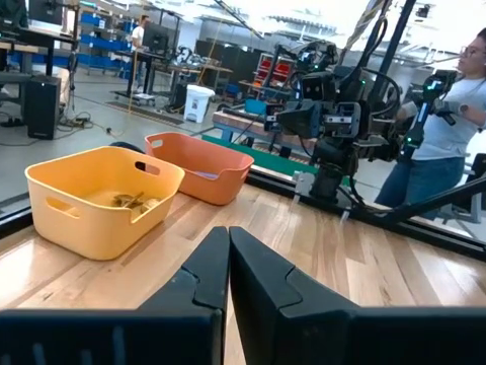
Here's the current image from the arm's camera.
Teleop here, how wide is the yellow-orange bin at <77, 181> so I can set the jaws? Don't use digits.
Answer:
Twenty centimetres.
Distance of the yellow-orange bin at <77, 181> from the lens? Don't use digits.
Answer:
Forty-nine centimetres.
